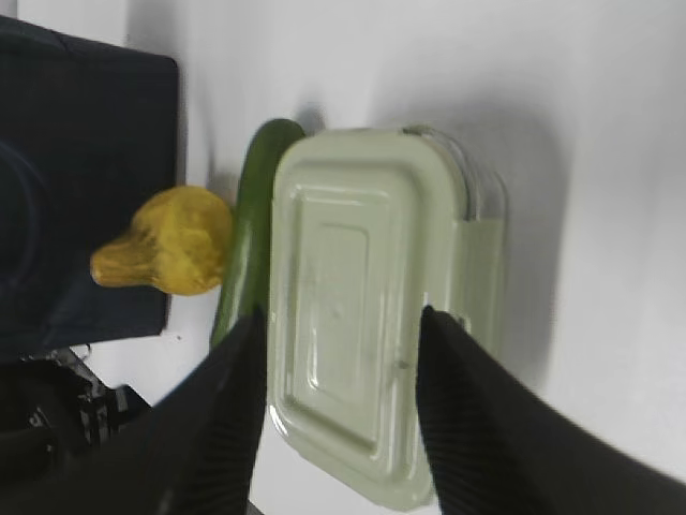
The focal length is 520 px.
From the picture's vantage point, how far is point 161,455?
68mm

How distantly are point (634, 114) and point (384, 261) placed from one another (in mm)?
98

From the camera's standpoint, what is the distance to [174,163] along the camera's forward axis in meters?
0.425

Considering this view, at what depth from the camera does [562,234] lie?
20.0 cm

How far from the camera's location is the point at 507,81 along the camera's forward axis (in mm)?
214

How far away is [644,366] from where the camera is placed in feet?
0.594

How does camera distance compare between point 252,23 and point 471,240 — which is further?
point 252,23

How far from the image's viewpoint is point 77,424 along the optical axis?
0.629 meters

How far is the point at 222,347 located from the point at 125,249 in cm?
25.1

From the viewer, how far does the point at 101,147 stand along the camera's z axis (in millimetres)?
373

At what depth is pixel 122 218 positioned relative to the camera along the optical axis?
0.389m

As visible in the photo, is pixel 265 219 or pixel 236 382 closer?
pixel 236 382

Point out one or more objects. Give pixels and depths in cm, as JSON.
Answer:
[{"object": "lunch box", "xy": [375, 323], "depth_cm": 18.8}]

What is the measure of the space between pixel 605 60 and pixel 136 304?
0.364 meters

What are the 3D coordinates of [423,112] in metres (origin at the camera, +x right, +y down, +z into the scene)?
(0.036, -0.058, 0.245)

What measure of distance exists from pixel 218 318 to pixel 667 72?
244mm

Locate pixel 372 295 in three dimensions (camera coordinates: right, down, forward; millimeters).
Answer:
(10, 21, 189)

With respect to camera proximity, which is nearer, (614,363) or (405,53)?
(614,363)
